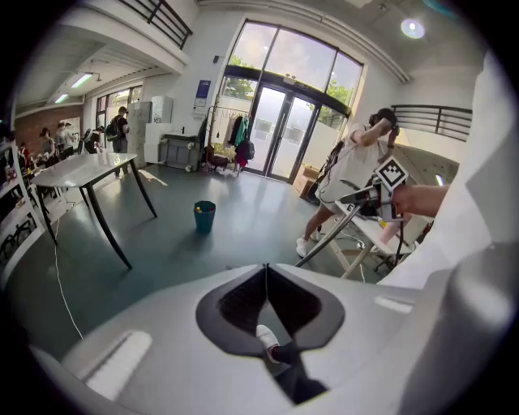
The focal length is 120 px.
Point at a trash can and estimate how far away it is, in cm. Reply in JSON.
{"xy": [206, 220], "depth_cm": 110.2}
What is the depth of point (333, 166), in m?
1.01
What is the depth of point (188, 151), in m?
2.34
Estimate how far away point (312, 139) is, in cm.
291.3
